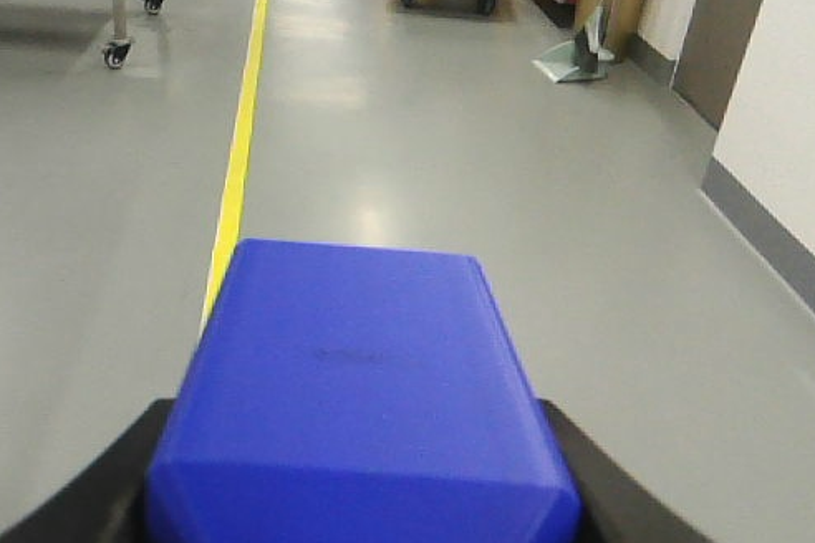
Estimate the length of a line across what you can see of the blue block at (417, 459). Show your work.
Real size ≈ 4.6 cm
Edge pixels: (154, 459), (562, 459)
Size in pixels = 562 - 154 = 408 px
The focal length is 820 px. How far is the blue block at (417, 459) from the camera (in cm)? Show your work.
Depth = focal length · real size / size in pixels = 820 · 4.6 / 408 = 9.2 cm
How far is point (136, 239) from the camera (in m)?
2.08
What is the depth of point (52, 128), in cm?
260.2
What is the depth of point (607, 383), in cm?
174.4
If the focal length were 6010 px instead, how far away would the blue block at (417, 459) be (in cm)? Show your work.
Depth = focal length · real size / size in pixels = 6010 · 4.6 / 408 = 67.8 cm
